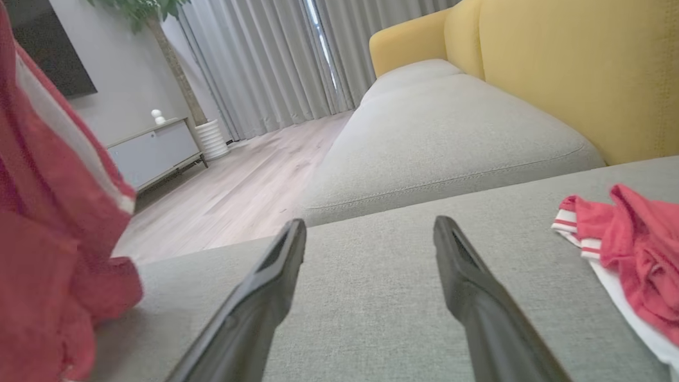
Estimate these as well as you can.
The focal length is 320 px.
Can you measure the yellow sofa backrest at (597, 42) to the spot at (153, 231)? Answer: Roughly 2.07 m.
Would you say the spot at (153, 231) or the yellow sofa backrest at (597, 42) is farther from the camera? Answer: The spot at (153, 231).
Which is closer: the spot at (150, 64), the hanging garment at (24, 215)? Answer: The hanging garment at (24, 215).
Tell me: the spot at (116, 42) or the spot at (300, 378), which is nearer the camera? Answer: The spot at (300, 378).
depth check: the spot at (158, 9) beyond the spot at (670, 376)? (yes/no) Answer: Yes.
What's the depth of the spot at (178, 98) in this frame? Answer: Roughly 3.35 m.
